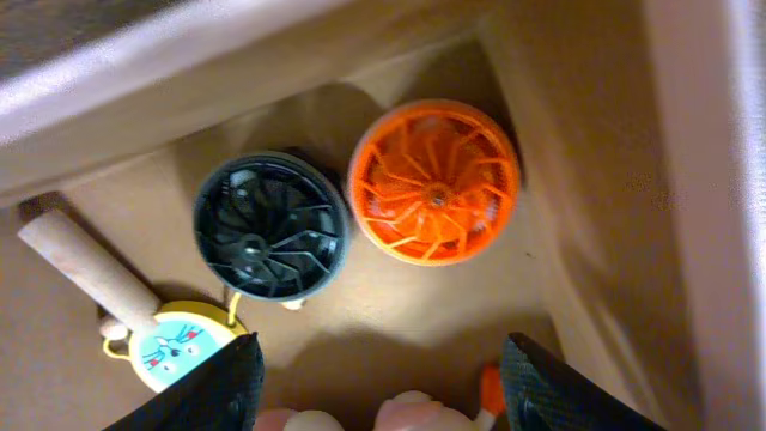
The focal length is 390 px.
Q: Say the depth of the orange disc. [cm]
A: 12.3 cm, roughly.
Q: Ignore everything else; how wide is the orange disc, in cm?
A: The orange disc: about 5.3 cm.
